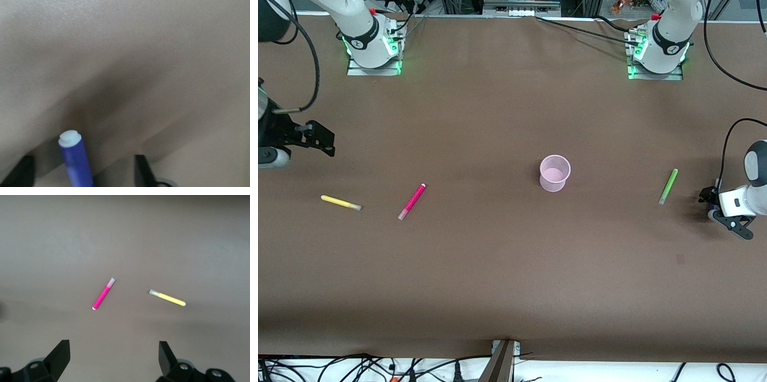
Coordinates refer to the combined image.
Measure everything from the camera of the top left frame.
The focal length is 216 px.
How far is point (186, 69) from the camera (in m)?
0.14
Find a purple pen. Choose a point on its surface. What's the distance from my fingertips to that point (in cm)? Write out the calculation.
Where the fingertips would meet: at (84, 163), depth ≈ 16.4 cm
Purple pen: at (80, 174), depth ≈ 14.0 cm
Ahead = object depth - fingertip depth = 14.0 - 16.4 = -2.4 cm
Right of the fingertips ≈ -0.1 cm
Down from the fingertips ≈ -0.2 cm
Distance = √(ahead² + right² + down²) = √((-2.4)² + (-0.1)² + (-0.2)²) = 2.4 cm
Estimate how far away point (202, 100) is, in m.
0.15
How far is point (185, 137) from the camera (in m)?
0.15
